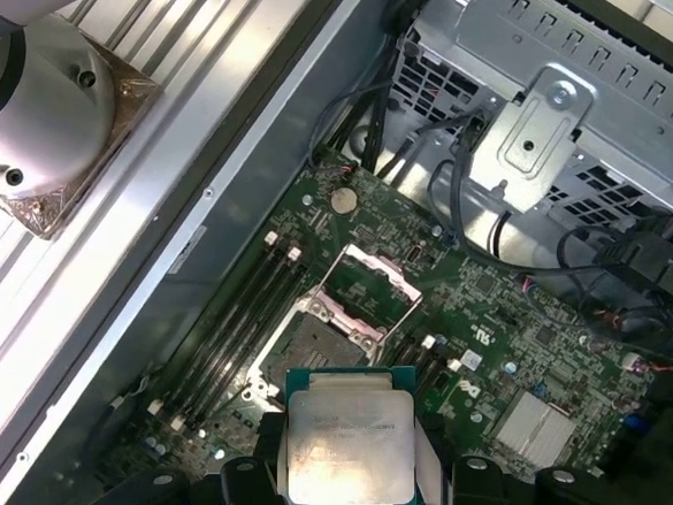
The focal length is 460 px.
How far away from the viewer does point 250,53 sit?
380mm

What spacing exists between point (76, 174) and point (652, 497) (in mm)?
463

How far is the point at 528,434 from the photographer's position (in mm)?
326

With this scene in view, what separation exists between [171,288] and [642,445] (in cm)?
32.7

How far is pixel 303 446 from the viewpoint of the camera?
0.150m

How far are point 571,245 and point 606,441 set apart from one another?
0.147 meters

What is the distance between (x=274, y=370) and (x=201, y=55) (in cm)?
26.7

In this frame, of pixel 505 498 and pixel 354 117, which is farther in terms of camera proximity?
pixel 354 117

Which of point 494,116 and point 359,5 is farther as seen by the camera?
point 494,116

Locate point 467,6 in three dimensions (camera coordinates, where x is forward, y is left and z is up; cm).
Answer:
(27.5, -7.9, 14.8)

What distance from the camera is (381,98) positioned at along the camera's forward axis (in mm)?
357

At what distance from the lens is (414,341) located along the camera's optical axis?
329mm

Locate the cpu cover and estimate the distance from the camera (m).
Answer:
[374, 288], 0.344 m

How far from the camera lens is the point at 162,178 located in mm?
374

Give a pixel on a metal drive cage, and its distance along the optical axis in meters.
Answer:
[548, 124], 0.271 meters

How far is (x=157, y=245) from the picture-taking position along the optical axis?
197 millimetres

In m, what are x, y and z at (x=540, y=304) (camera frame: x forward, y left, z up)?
(0.344, -0.152, -0.039)

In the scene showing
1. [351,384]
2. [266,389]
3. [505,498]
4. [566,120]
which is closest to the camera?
[505,498]

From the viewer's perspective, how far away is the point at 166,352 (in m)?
0.336
